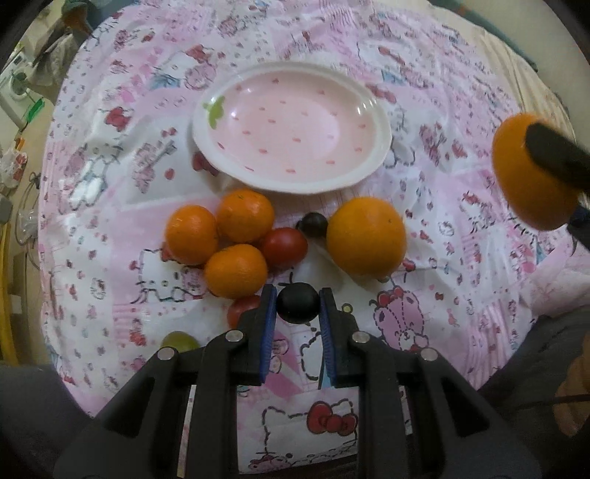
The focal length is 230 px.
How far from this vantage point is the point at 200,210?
155 millimetres

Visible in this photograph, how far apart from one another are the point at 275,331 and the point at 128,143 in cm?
23.8

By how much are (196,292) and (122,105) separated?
25.0 cm

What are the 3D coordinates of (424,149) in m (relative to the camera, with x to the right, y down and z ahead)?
(0.164, -0.112, 0.243)

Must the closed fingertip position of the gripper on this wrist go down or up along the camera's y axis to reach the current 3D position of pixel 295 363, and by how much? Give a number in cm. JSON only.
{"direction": "down", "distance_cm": 6.1}

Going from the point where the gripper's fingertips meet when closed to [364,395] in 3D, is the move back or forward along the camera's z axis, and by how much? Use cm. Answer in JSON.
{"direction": "back", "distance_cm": 7.7}

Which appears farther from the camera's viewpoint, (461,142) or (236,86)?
(461,142)

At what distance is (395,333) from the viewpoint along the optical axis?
16.5cm

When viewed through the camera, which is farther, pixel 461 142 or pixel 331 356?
pixel 461 142

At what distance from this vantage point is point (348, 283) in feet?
0.597

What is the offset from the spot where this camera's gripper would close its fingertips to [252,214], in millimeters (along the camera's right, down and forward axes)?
(-32, -51, 34)

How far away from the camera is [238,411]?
0.433 feet

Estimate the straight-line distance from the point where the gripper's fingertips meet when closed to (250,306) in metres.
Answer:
0.042

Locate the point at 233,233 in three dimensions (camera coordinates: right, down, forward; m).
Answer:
(-0.048, -0.003, 0.168)

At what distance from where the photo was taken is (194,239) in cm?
15.2

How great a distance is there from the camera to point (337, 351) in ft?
0.241

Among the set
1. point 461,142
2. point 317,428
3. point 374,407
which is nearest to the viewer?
point 374,407

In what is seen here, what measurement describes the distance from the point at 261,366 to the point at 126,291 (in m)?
0.152

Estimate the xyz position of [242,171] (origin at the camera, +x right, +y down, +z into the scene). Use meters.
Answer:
(-0.044, -0.053, 0.176)

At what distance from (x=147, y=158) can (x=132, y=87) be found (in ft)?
0.487

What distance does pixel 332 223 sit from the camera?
17.3 cm

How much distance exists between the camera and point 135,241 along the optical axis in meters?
0.161

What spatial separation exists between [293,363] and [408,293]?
11.3cm

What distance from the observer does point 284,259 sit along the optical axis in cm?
17.0

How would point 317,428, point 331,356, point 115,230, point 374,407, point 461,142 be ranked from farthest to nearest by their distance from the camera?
point 461,142, point 115,230, point 317,428, point 331,356, point 374,407

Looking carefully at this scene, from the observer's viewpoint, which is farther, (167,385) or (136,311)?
(136,311)
